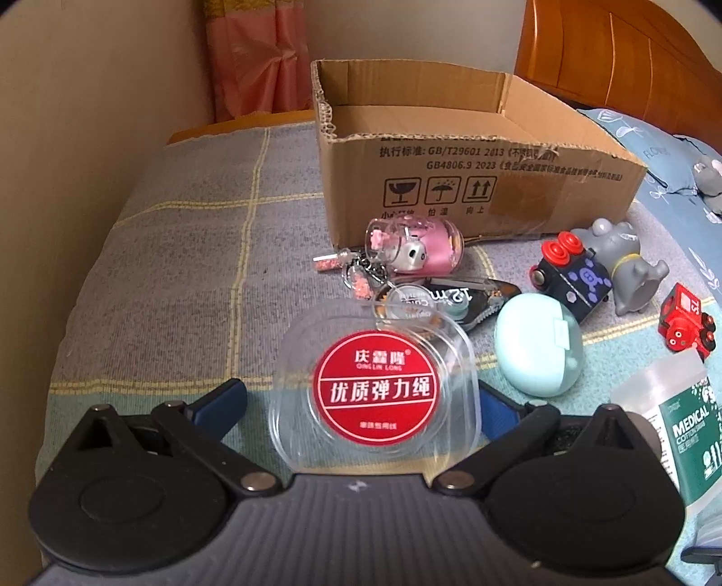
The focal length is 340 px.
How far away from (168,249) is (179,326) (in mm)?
70

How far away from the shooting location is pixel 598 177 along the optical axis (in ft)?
0.60

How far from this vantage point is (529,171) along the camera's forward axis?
0.17 meters

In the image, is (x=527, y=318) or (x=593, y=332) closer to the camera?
(x=527, y=318)

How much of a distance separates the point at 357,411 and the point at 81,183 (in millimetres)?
357

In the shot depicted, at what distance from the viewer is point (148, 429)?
0.08m

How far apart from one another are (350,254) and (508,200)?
107 millimetres

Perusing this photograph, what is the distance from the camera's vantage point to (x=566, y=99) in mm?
805

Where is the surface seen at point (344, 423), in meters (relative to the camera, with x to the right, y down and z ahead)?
(-0.004, 0.041, 0.110)

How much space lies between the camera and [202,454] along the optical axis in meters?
0.07

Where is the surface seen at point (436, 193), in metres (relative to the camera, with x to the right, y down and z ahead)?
(0.045, -0.062, 0.181)

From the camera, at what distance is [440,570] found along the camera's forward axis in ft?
0.12

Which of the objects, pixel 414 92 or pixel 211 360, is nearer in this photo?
pixel 211 360

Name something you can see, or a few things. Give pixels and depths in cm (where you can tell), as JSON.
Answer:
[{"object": "cardboard box", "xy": [474, 180], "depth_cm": 17.8}, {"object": "clear case", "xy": [375, 392]}]

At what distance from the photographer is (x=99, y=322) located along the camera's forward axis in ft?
0.55

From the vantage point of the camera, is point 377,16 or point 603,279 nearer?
point 603,279

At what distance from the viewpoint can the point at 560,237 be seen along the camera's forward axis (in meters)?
0.19

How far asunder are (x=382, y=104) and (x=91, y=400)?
0.41 m
